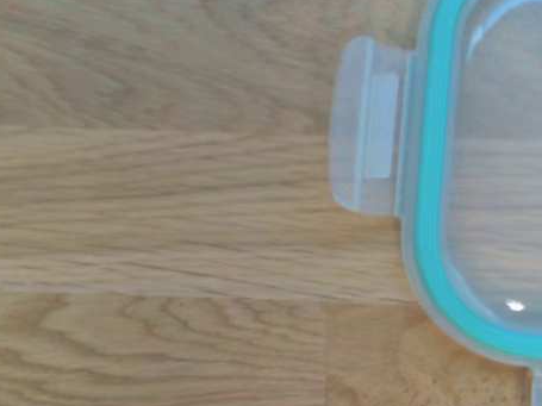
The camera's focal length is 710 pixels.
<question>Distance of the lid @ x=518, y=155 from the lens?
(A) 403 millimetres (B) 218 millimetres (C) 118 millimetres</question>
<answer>B</answer>
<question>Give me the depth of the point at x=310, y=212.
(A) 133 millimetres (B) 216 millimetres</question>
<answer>B</answer>
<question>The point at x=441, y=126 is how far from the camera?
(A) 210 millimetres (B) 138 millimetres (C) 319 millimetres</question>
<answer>A</answer>
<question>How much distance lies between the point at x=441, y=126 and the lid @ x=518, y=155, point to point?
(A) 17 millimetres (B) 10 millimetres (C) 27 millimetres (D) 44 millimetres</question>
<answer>C</answer>
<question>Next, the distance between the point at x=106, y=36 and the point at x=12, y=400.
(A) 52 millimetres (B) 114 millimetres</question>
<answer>B</answer>
